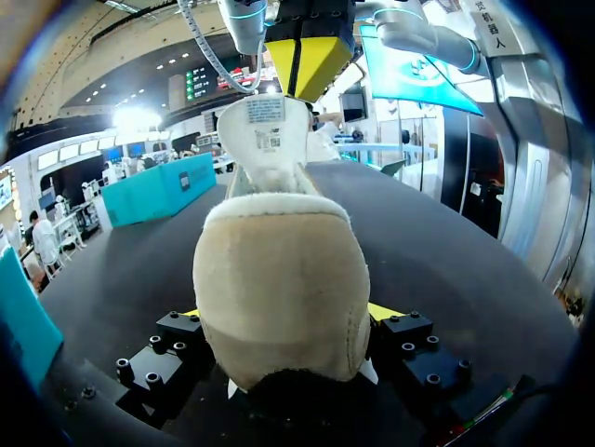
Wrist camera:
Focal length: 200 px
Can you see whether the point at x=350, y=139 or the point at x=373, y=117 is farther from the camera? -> The point at x=350, y=139
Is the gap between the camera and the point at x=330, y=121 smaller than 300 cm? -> Yes
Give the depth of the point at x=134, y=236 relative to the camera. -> Approximately 36 cm
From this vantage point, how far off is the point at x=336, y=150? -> Approximately 147 cm
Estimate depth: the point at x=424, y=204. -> Approximately 35 cm
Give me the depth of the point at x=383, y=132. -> Approximately 377 cm
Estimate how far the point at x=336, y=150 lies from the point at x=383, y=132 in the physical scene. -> Approximately 322 cm
